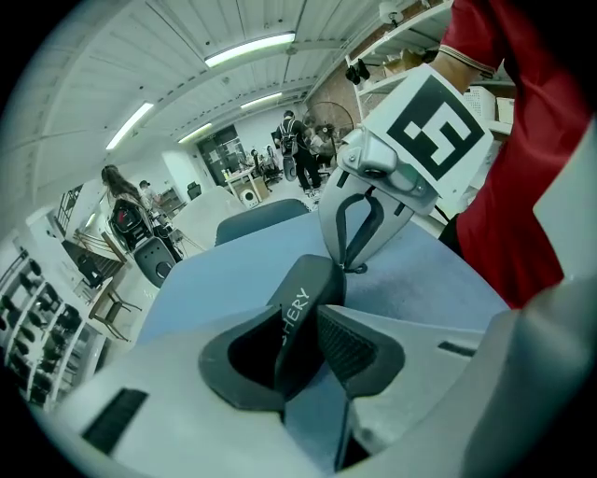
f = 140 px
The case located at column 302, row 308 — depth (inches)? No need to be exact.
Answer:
That's 4 inches.
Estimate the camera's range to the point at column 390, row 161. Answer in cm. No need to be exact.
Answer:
It's roughly 8 centimetres from the lens.
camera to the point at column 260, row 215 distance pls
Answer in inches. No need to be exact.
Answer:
16 inches from the camera.
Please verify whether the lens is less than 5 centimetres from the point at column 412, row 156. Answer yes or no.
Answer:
no
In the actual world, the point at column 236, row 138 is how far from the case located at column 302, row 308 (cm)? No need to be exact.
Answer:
About 578 centimetres, straight-line.
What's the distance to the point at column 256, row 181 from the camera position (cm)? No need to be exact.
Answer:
Looks like 323 centimetres.
